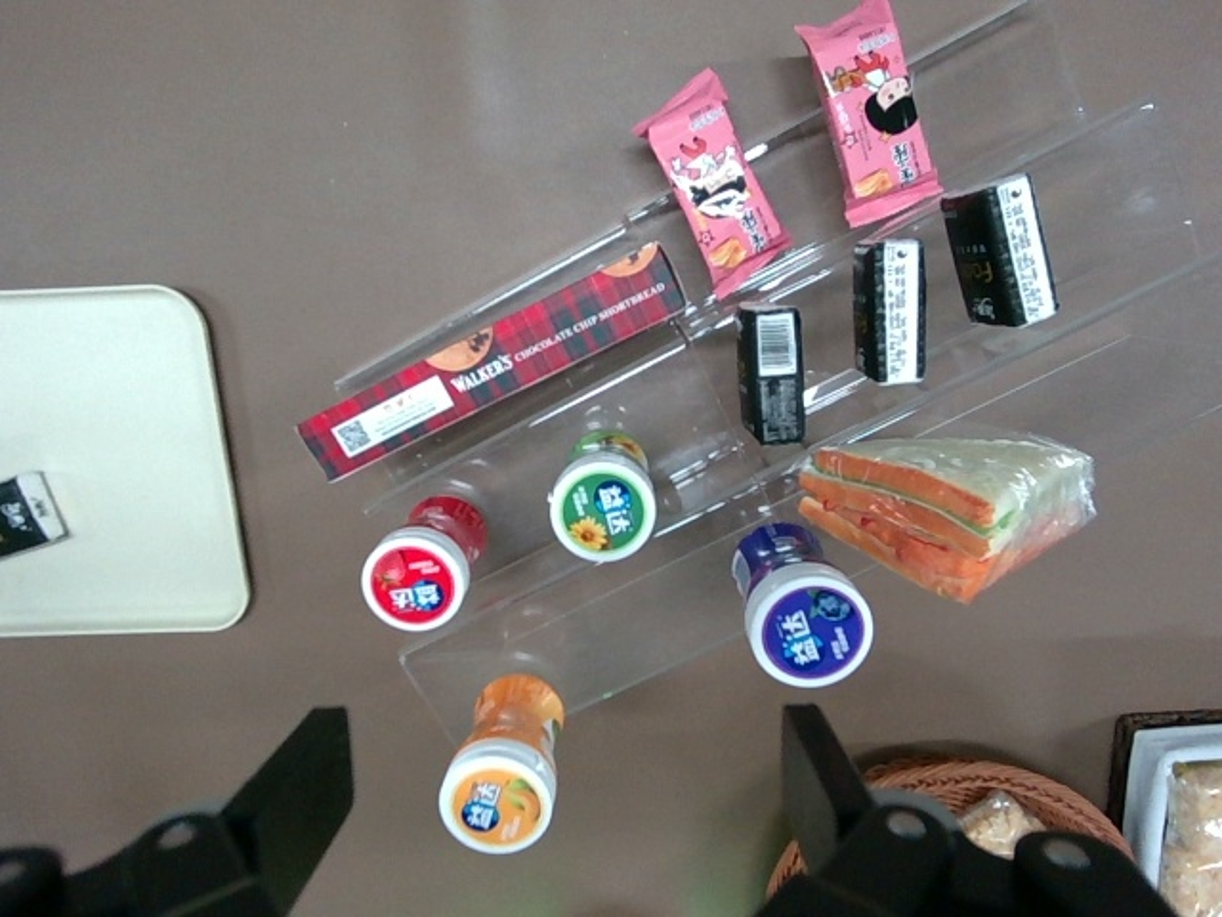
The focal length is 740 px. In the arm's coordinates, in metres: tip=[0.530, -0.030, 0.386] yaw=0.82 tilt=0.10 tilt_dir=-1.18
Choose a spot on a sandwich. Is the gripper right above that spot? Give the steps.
Sandwich: at (951, 514)
Spot straight below the gripper: (620, 467)
Gap right in the image: about 0.138 m
Gap up in the image: about -0.004 m
Image right, in the arm's axes = (cos(yaw), sin(yaw)) = (cos(0.82), sin(0.82)) = (0.682, 0.731)
Image up, in the arm's axes = (-sin(yaw), cos(yaw)) = (-0.731, 0.682)
Move = gap right * image right + gap up * image up = 0.138 * (0.682, 0.731) + (-0.004) * (-0.731, 0.682) = (0.097, 0.098) m
Goal = tip + move = (0.530, -0.030) + (0.097, 0.098) = (0.627, 0.068) m
Length of the move = sqrt(0.097^2 + 0.098^2) = 0.138 m
Lined up (within 0.02 m)? 0.138 >= 0.02, so no
